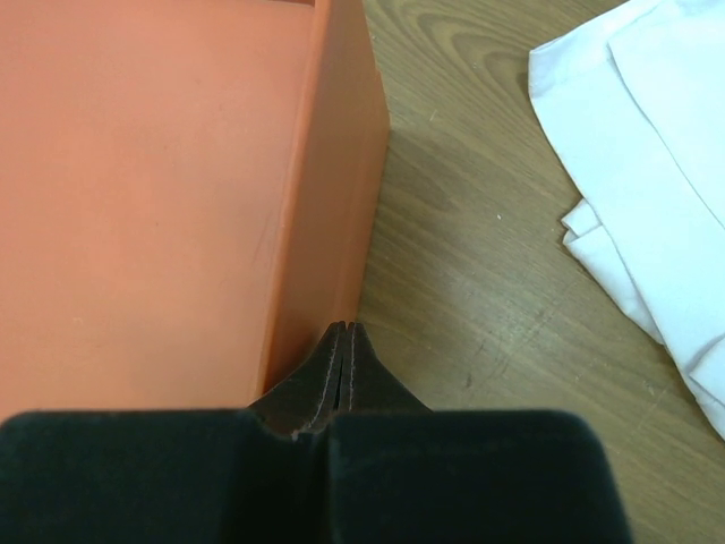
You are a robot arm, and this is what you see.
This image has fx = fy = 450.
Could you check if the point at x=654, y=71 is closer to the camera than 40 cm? yes
